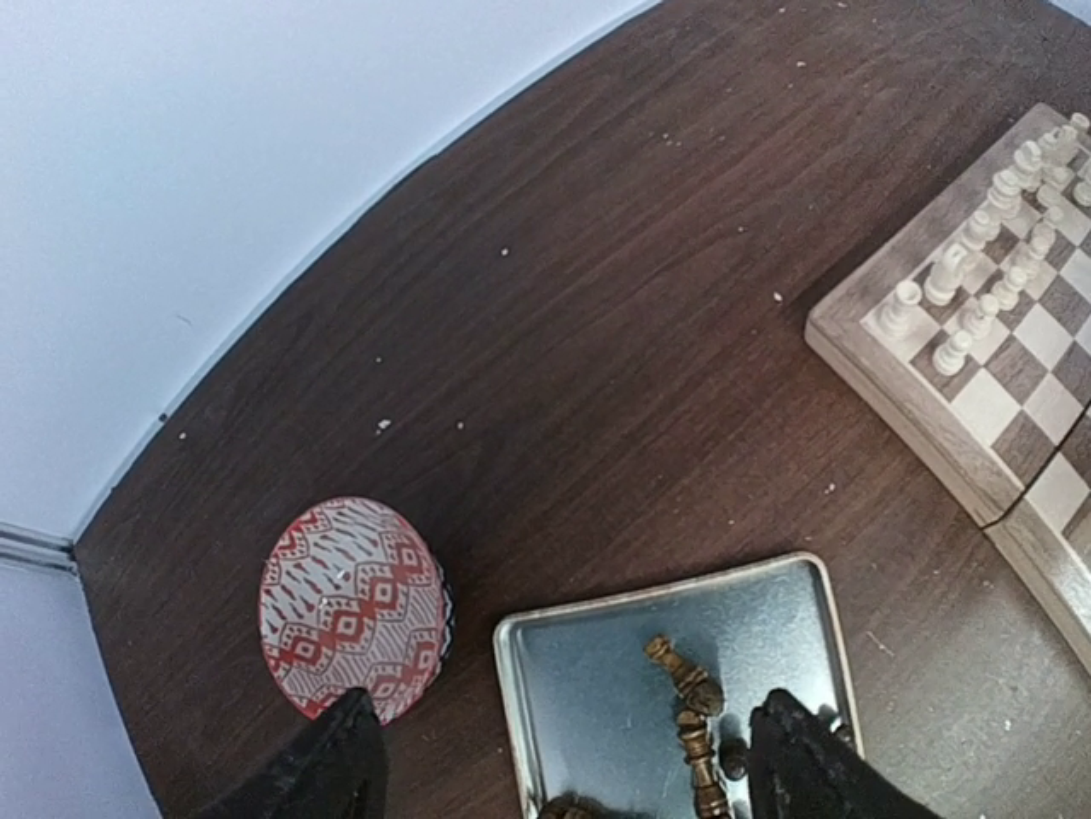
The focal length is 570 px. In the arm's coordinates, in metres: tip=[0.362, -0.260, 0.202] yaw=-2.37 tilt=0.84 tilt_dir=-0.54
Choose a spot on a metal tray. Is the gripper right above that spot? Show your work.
Metal tray: at (588, 707)
Going straight down, the gripper lands at: (669, 673)
Gap right in the picture ≈ -0.042 m
Gap up in the picture ≈ -0.018 m
Picture right, in the arm's axes = (cos(yaw), sin(yaw)) = (cos(-2.37), sin(-2.37)) = (-0.717, -0.697)
Picture up, in the arm's axes = (-sin(yaw), cos(yaw)) = (0.697, -0.717)
Move = gap right × picture right + gap up × picture up = -0.042 × (-0.717, -0.697) + (-0.018) × (0.697, -0.717) = (0.018, 0.042) m
Target = tip + move = (0.362, -0.260) + (0.018, 0.042) = (0.380, -0.218) m
Length of the move = √(0.018² + 0.042²) = 0.046 m
Lined up (within 0.02 m)? 0.046 ≥ 0.02, so no
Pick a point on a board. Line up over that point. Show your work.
Board: at (994, 427)
Going straight down, the gripper lands at: (669, 673)
Gap right in the picture ≈ 0.173 m
Gap up in the picture ≈ 0.099 m
Picture right, in the arm's axes = (cos(yaw), sin(yaw)) = (cos(-2.37), sin(-2.37)) = (-0.717, -0.697)
Picture up, in the arm's axes = (-sin(yaw), cos(yaw)) = (0.697, -0.717)
Move = gap right × picture right + gap up × picture up = 0.173 × (-0.717, -0.697) + 0.099 × (0.697, -0.717) = (-0.055, -0.192) m
Target = tip + move = (0.362, -0.260) + (-0.055, -0.192) = (0.307, -0.452) m
Length of the move = √((-0.055)² + (-0.192)²) = 0.200 m
Already lined up (within 0.02 m)? 0.200 ≥ 0.02, so no
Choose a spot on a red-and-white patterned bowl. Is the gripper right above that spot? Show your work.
Red-and-white patterned bowl: at (353, 604)
Going straight down, the gripper lands at: (669, 673)
Gap right in the picture ≈ -0.177 m
Gap up in the picture ≈ 0.033 m
Picture right, in the arm's axes = (cos(yaw), sin(yaw)) = (cos(-2.37), sin(-2.37)) = (-0.717, -0.697)
Picture up, in the arm's axes = (-sin(yaw), cos(yaw)) = (0.697, -0.717)
Move = gap right × picture right + gap up × picture up = -0.177 × (-0.717, -0.697) + 0.033 × (0.697, -0.717) = (0.150, 0.100) m
Target = tip + move = (0.362, -0.260) + (0.150, 0.100) = (0.512, -0.160) m
Length of the move = √(0.150² + 0.100²) = 0.180 m
Lined up (within 0.02 m)? 0.180 ≥ 0.02, so no
